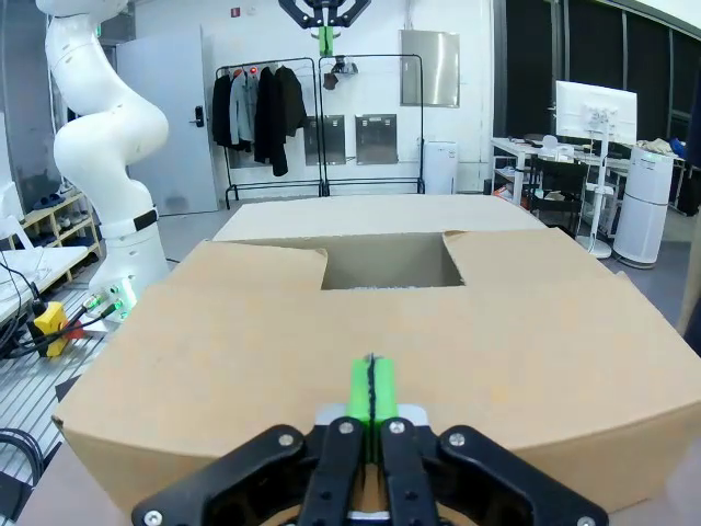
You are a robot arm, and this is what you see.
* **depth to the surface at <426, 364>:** 0.6 ft
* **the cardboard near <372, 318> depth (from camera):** 0.7 ft
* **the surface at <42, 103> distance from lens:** 7.7 ft
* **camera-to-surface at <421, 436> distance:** 0.3 ft
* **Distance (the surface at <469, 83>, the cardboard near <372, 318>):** 13.5 ft
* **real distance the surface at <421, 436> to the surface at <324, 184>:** 13.0 ft
